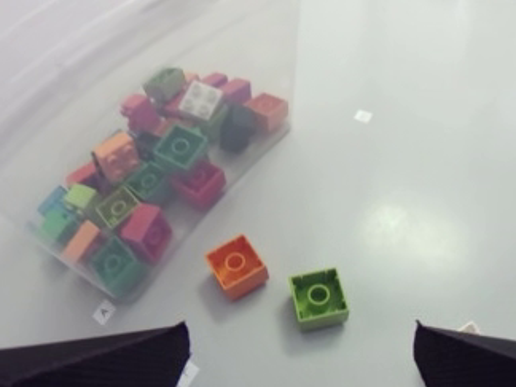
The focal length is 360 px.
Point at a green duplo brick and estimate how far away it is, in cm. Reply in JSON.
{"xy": [118, 268], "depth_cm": 21.5}
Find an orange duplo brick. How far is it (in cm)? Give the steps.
Location: (236, 265)
Opposite edges: (224, 243), (251, 290)
Span in the image = √((251 - 224)² + (290 - 243)²) = 54 px
Real span ≈ 3.8 cm
Depth = focal length × real span / span in the image = 360 × 3.8 / 54 = 25.3 cm
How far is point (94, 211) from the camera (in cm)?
17.4
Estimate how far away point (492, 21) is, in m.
0.500
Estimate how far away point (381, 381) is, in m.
0.210
